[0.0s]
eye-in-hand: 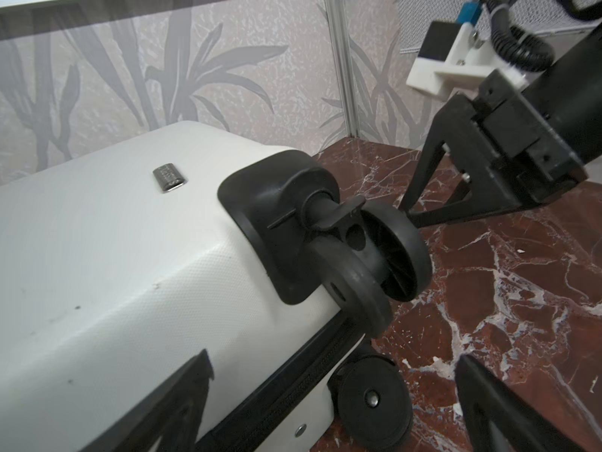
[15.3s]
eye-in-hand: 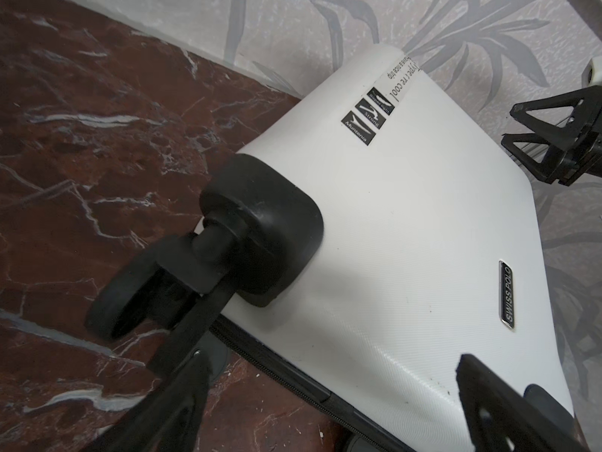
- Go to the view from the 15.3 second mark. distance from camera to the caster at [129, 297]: 11.1 cm
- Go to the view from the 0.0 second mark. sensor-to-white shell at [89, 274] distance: 11.2 cm
